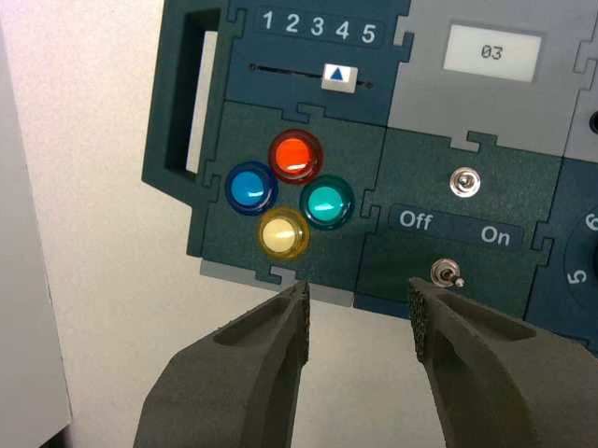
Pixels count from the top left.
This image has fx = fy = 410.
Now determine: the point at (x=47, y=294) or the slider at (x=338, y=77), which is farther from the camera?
The point at (x=47, y=294).

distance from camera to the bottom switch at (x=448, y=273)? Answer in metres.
0.233 m.

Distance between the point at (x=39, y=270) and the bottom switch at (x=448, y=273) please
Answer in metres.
0.366 m.

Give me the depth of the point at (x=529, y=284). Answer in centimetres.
22.6 cm.

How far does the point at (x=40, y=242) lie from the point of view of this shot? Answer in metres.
0.398 m.

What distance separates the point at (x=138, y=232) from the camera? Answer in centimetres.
37.3 cm.

